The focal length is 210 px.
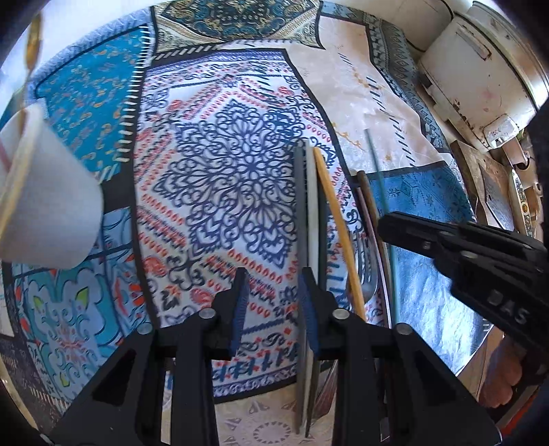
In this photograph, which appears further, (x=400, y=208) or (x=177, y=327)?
(x=400, y=208)

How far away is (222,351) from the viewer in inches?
2.52

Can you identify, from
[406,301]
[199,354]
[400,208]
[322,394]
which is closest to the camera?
[199,354]

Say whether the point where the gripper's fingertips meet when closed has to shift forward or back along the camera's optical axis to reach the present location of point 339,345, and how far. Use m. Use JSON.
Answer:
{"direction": "back", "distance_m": 0.066}

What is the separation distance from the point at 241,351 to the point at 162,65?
0.290 m

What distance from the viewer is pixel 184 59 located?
0.173 metres

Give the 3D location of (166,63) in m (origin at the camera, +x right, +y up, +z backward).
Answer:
(-0.124, 0.180, -0.167)

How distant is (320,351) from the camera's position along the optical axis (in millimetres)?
65

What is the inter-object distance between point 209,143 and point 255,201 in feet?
0.197

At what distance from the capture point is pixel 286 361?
12.2 centimetres

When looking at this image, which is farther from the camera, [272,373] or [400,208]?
[400,208]

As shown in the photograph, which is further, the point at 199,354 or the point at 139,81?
the point at 139,81

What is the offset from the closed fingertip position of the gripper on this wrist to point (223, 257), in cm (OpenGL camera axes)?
(-3.3, 1.1, -0.2)

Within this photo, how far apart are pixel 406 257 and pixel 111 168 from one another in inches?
10.38

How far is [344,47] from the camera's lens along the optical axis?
0.791 feet

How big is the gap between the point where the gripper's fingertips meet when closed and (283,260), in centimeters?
1.4

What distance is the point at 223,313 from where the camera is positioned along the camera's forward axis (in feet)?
0.262

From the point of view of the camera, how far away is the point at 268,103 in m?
0.173

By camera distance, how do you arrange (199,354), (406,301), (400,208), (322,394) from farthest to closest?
(400,208)
(406,301)
(322,394)
(199,354)

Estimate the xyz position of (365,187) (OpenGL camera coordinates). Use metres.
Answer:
(0.076, 0.028, -0.166)

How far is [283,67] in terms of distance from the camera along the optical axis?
194 millimetres

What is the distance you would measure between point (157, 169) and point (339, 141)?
154 mm

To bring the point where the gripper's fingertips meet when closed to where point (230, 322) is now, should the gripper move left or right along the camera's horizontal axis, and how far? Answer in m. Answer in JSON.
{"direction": "left", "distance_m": 0.018}

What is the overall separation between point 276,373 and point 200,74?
0.271 m

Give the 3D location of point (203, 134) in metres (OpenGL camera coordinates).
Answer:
(-0.057, 0.069, -0.152)

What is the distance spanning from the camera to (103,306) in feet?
0.336

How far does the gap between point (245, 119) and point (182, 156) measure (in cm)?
6.1
